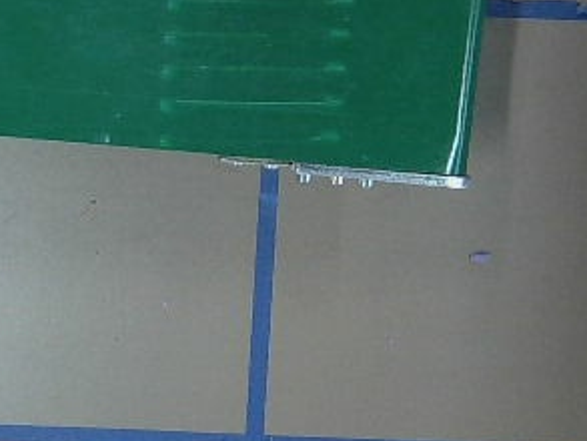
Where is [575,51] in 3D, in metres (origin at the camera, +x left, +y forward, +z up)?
(-0.145, 0.486, 0.087)

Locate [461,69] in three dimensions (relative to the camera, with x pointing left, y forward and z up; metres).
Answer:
(-0.074, 0.412, 0.067)

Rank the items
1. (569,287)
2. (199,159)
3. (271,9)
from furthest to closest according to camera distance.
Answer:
(569,287) > (199,159) > (271,9)

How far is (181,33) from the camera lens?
1.306ft

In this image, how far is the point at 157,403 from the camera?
50.4cm

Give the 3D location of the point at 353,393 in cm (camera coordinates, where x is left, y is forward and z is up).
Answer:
(-3.1, 51.3, -9.2)

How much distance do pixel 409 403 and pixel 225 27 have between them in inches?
9.27

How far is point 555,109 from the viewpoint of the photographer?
491 millimetres

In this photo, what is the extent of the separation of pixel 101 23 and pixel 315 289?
187 millimetres

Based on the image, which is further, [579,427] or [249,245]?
[579,427]

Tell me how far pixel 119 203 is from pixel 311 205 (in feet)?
0.331

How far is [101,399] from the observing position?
19.73 inches

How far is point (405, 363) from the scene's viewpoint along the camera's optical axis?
512 mm

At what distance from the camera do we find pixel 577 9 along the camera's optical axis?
0.481 metres

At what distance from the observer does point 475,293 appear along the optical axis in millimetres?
508

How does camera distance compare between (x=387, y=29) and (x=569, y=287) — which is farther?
(x=569, y=287)

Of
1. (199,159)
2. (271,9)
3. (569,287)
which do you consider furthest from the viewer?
(569,287)

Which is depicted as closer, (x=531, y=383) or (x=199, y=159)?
(x=199, y=159)

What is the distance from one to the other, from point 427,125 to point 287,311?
139mm

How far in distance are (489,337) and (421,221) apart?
0.074 m

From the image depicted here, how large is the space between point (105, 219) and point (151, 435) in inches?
4.78

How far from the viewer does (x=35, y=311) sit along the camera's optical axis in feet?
1.600

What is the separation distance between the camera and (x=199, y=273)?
49.2 centimetres
